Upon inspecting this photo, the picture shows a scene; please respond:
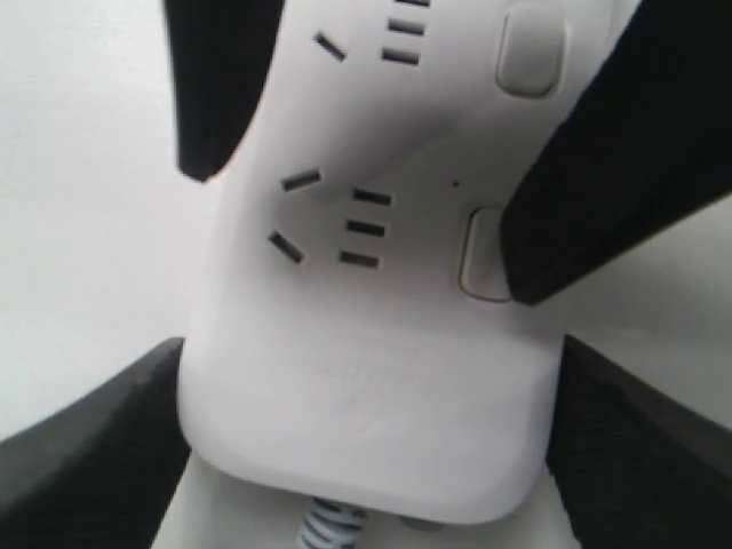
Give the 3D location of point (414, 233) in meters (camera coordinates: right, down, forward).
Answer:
(0.010, -0.003, 0.106)

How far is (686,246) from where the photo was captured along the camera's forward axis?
0.135 meters

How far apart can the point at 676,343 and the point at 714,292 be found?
0.015 m

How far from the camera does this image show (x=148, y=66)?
5.52 inches

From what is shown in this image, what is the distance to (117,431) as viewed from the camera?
0.082 m

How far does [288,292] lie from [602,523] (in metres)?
0.066

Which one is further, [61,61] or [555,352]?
[61,61]

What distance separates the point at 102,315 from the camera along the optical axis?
0.430ft

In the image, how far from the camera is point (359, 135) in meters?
0.104

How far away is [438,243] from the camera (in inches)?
4.16

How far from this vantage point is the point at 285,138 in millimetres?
104

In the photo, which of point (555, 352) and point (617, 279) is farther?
point (617, 279)

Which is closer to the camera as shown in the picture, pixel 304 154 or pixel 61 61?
pixel 304 154

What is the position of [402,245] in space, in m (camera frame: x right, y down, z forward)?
(0.007, -0.001, 0.106)

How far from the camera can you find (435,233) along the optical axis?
0.106 metres

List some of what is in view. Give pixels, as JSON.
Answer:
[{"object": "cord", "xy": [333, 525]}]

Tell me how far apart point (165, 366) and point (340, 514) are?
0.140 feet

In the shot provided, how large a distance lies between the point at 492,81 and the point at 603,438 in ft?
0.221
